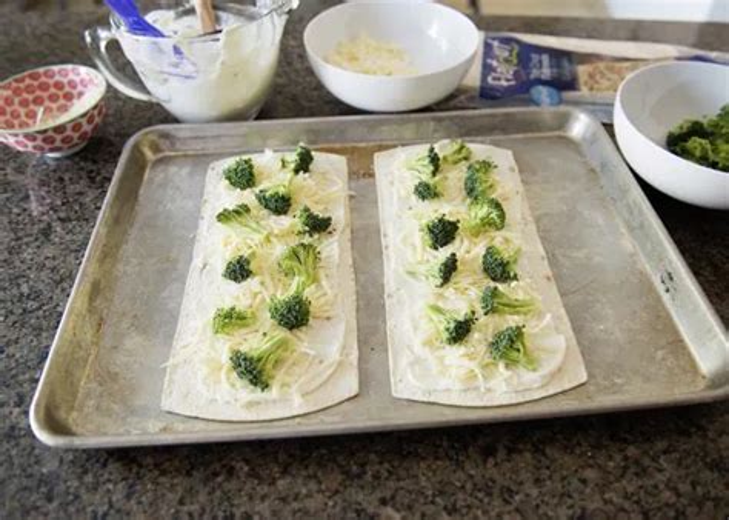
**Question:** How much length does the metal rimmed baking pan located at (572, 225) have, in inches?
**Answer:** 18.4 in

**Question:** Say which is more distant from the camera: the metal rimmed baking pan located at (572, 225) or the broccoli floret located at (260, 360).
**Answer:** the metal rimmed baking pan

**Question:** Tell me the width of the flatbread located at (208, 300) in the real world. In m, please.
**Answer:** 0.125 m

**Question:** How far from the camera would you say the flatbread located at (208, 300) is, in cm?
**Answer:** 74.0 cm

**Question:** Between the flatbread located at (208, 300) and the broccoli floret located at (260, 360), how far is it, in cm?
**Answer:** 8.5 cm

